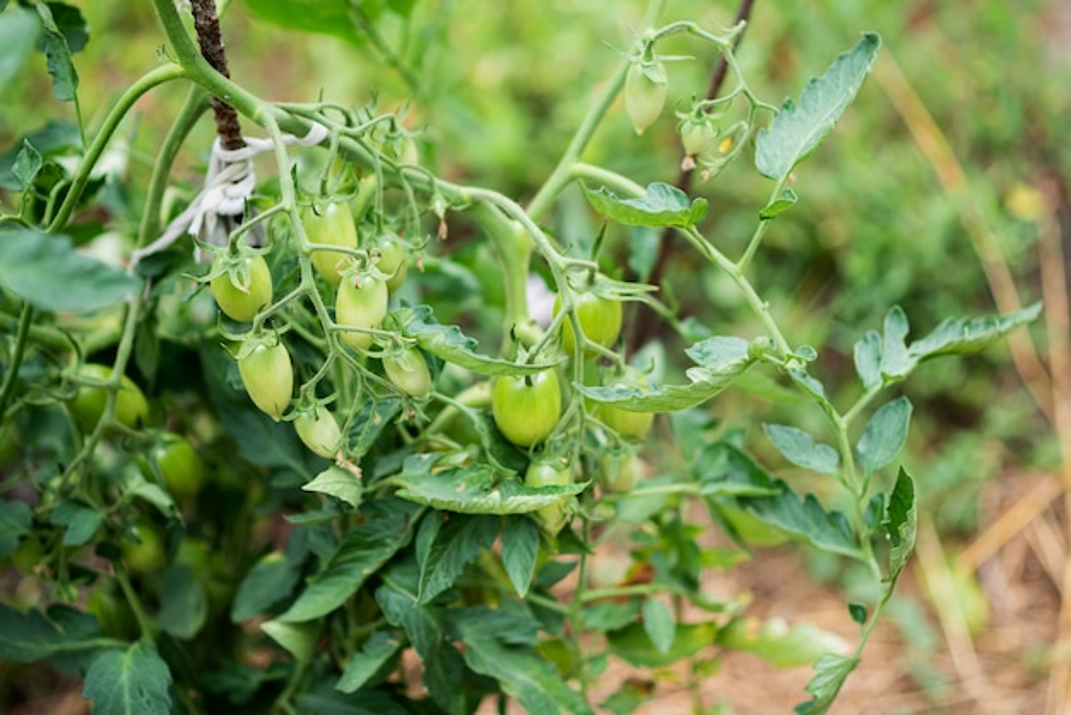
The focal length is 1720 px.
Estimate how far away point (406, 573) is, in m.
0.927
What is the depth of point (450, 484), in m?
0.857
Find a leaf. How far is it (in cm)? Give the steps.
Pixel: (474, 488)
Edge pixels: (394, 479), (579, 493)
Size in the image = √((579 - 394)² + (493 - 479)²) = 186 px
Real size ≈ 9.2 cm
Depth = focal length × real size / size in the image = 1720 × 9.2 / 186 = 85.1 cm
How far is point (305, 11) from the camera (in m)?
1.099
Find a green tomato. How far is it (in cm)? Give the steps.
Pixel: (331, 235)
Edge pixels: (329, 204), (332, 286)
Size in the image = √((332 - 329)² + (286 - 204)²) = 82 px
Real size ≈ 4.0 cm
Depth = focal length × real size / size in the image = 1720 × 4.0 / 82 = 83.9 cm
